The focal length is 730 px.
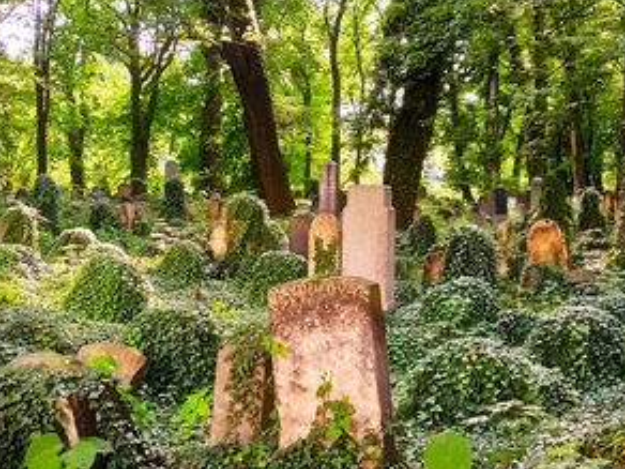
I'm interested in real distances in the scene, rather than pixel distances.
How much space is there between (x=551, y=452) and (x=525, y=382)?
1.33 meters

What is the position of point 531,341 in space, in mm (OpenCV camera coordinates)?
(2117, 1035, 7217)

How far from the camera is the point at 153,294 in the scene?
9.88m

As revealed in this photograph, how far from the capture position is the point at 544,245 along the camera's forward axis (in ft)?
39.9

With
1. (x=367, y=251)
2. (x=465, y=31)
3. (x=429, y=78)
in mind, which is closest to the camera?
(x=367, y=251)

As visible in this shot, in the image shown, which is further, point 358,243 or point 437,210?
point 437,210

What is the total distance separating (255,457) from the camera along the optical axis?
4.65 m

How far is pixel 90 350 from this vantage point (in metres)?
6.36

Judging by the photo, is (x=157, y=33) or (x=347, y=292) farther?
(x=157, y=33)

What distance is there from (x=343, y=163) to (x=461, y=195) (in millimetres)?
7578

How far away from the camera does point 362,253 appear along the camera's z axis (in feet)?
30.9

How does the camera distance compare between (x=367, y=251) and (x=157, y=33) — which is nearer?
(x=367, y=251)

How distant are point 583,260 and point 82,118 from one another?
22594 mm

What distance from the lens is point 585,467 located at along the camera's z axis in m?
4.42

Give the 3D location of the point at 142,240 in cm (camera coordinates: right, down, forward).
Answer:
(-399, 15, 1682)

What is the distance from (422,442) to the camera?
5.18 meters

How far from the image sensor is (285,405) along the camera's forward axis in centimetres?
466

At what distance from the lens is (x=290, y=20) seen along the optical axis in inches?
1099

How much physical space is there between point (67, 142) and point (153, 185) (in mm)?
4312

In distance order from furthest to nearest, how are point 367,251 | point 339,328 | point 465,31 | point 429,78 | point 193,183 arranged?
point 193,183
point 429,78
point 465,31
point 367,251
point 339,328

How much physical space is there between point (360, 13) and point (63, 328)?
80.8 feet

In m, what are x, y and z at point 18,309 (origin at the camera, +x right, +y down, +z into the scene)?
(-3.22, 0.82, 7.81)

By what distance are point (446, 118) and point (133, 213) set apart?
1093 centimetres
